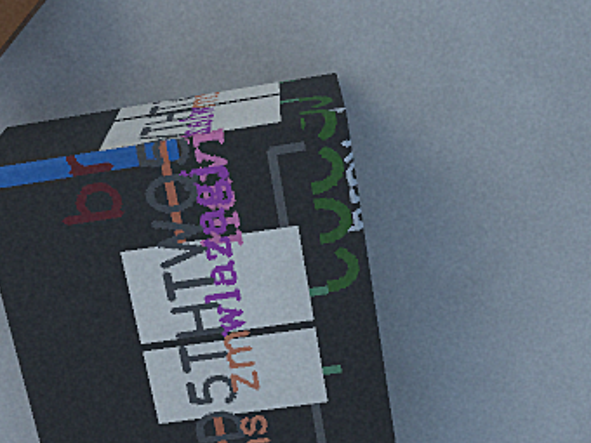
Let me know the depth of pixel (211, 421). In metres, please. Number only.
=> 0.187
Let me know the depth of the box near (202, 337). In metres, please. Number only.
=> 0.182
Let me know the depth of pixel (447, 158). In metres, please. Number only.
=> 0.201
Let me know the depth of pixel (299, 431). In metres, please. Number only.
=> 0.188
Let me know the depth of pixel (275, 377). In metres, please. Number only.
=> 0.185
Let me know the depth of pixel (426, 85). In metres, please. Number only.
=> 0.196
